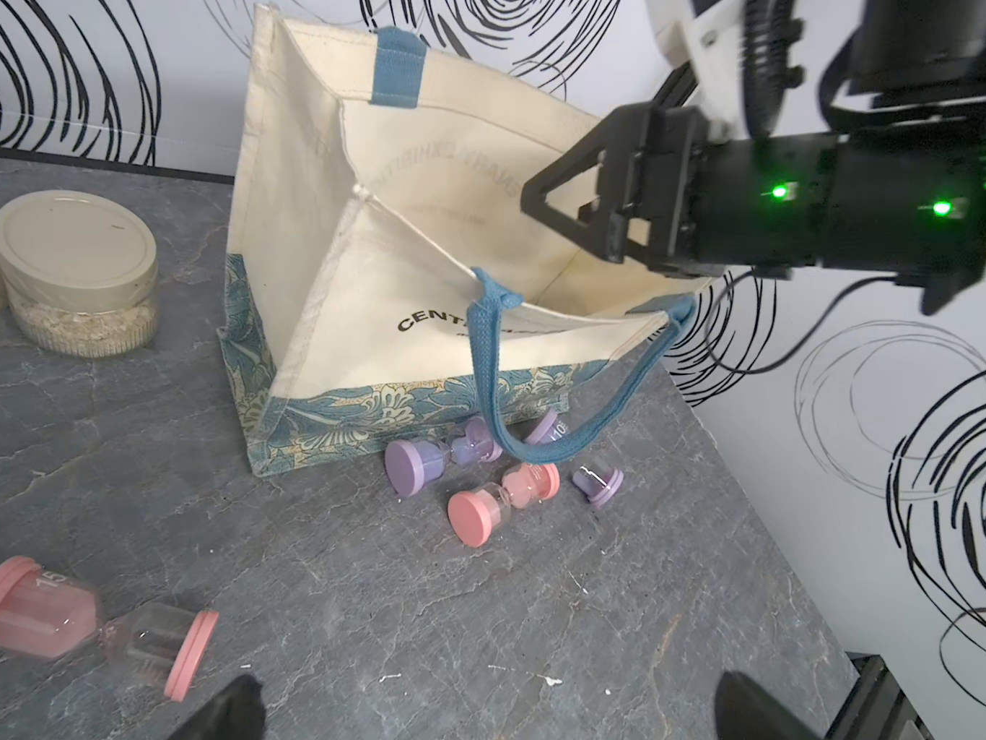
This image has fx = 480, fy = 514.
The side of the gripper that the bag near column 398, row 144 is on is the left.
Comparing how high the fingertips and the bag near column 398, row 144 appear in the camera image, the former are lower.
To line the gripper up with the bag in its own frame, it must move 9 cm up.
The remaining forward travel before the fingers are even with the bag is 32 cm.
